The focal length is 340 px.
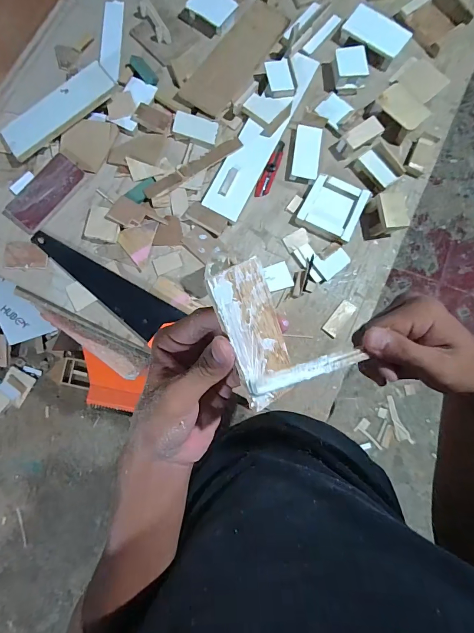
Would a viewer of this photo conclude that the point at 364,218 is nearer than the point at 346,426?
Yes

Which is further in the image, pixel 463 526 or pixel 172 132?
pixel 172 132

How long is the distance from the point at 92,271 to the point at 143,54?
60.4 cm

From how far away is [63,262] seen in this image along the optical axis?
0.808 metres

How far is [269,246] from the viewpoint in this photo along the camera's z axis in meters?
0.840

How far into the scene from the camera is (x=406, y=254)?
146.1cm

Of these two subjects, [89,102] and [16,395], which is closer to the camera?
[89,102]

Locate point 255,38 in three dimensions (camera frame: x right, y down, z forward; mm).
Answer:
(49, -741, 888)

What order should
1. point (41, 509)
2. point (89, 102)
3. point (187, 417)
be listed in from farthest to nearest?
point (41, 509) > point (89, 102) > point (187, 417)

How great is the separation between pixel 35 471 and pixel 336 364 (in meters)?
1.594

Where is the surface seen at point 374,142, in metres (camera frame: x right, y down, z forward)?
(0.343, -0.434, 0.846)

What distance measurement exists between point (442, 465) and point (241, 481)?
0.214 metres

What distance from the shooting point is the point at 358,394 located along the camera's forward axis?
58.07 inches

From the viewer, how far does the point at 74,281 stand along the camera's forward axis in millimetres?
804

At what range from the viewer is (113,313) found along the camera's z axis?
2.600 feet

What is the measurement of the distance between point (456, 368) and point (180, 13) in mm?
1124

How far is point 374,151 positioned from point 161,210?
1.797ft

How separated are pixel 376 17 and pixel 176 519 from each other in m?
1.177

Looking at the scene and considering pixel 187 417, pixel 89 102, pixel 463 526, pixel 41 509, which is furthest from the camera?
pixel 41 509

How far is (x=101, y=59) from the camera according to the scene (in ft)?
2.875

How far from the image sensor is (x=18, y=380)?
1.437m

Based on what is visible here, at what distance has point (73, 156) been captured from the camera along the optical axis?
826 mm

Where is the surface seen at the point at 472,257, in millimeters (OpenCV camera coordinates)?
(982, -250, 1446)
